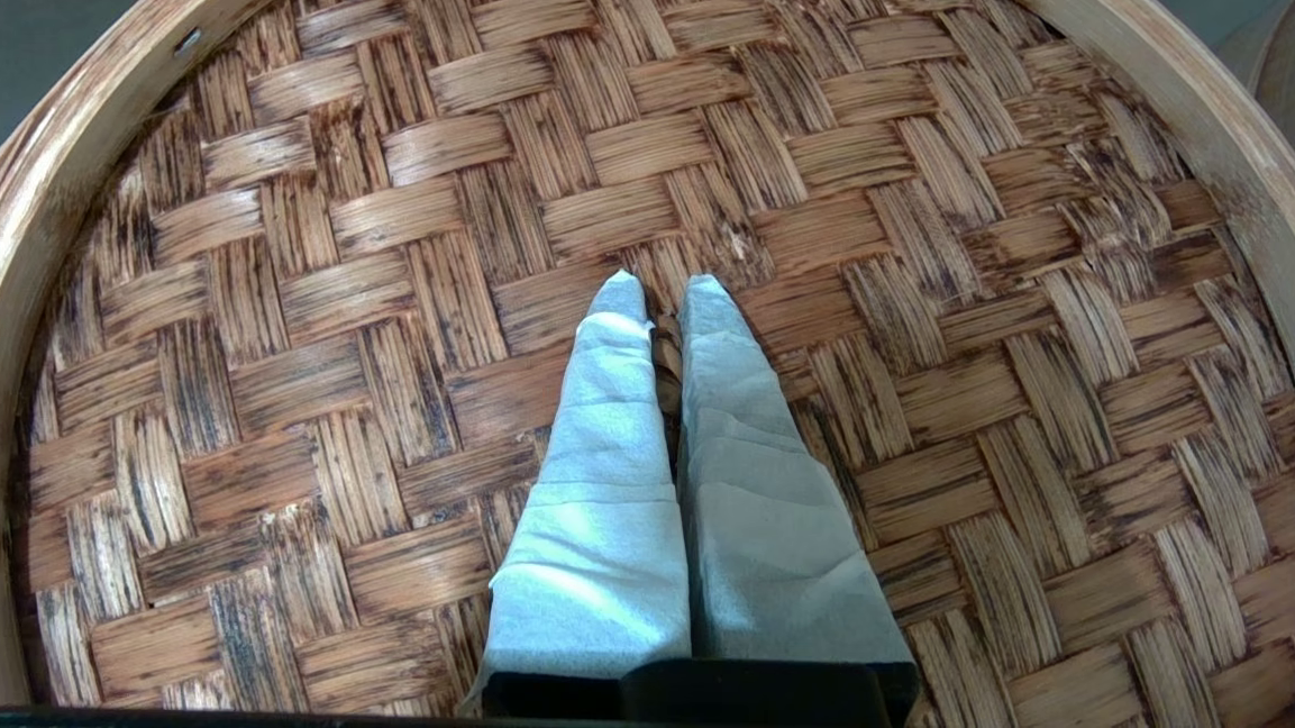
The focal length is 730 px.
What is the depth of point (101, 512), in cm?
13.2
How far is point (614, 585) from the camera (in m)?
0.081
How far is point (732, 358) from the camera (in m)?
0.116
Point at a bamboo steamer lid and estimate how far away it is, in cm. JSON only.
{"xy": [538, 102], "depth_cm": 14.9}
